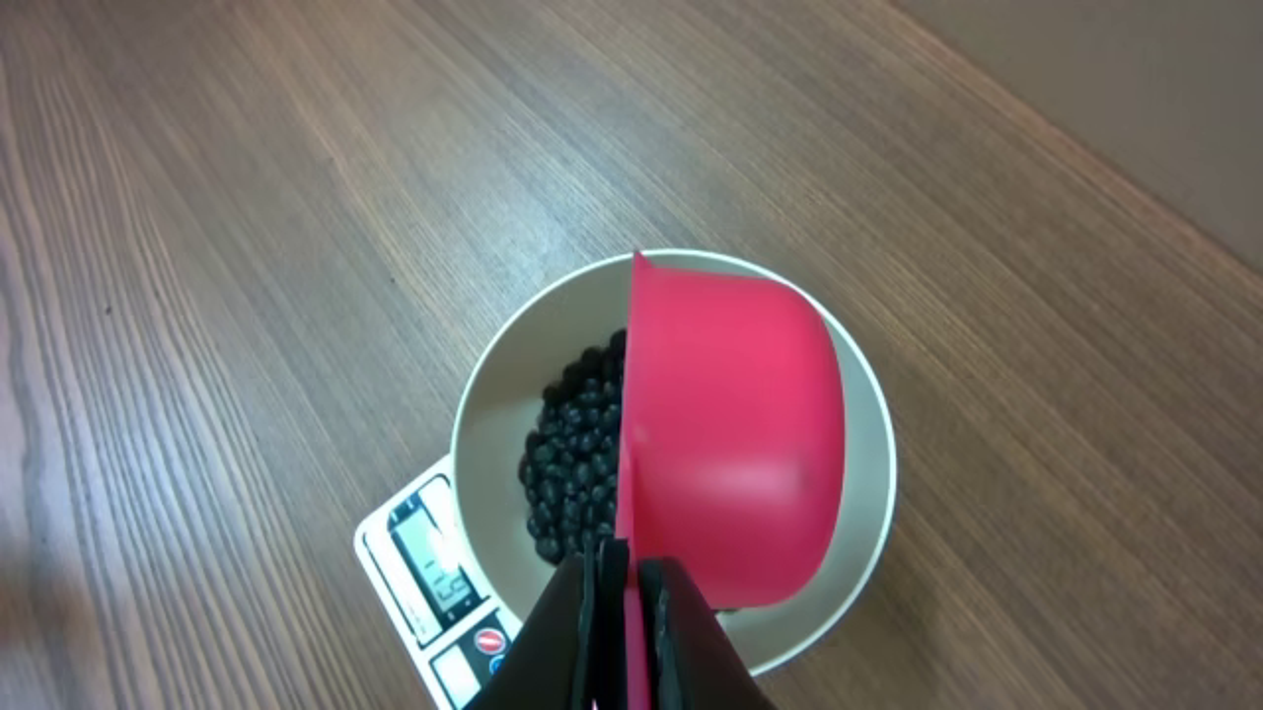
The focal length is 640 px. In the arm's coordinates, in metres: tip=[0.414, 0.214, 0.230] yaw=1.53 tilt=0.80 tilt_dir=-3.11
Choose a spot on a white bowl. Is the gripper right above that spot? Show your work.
White bowl: pixel (567, 322)
Where the gripper would land: (623, 588)
Offset right in the image ≈ -0.039 m
Offset up in the image ≈ 0.116 m
Image right, in the arm's axes = (cos(yaw), sin(yaw)) = (cos(1.53), sin(1.53)) = (0.041, 0.999)
Image up, in the arm's axes = (-sin(yaw), cos(yaw)) = (-0.999, 0.041)
Move = offset right * image right + offset up * image up = -0.039 * (0.041, 0.999) + 0.116 * (-0.999, 0.041) = (-0.117, -0.034) m
Goal = tip + move = (0.414, 0.214) + (-0.117, -0.034) = (0.297, 0.180) m
Distance to move = sqrt((-0.117)^2 + (-0.034)^2) = 0.122 m
Lined up (within 0.02 m)? 0.122 >= 0.02, so no
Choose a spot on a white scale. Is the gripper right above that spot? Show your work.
White scale: pixel (454, 622)
Where the gripper would land: (623, 588)
Offset right in the image ≈ -0.101 m
Offset up in the image ≈ -0.012 m
Image right, in the arm's axes = (cos(yaw), sin(yaw)) = (cos(1.53), sin(1.53)) = (0.041, 0.999)
Image up, in the arm's axes = (-sin(yaw), cos(yaw)) = (-0.999, 0.041)
Move = offset right * image right + offset up * image up = -0.101 * (0.041, 0.999) + (-0.012) * (-0.999, 0.041) = (0.008, -0.101) m
Goal = tip + move = (0.414, 0.214) + (0.008, -0.101) = (0.422, 0.113) m
Distance to move = sqrt(0.008^2 + (-0.101)^2) = 0.101 m
Lined up (within 0.02 m)? 0.101 >= 0.02, so no
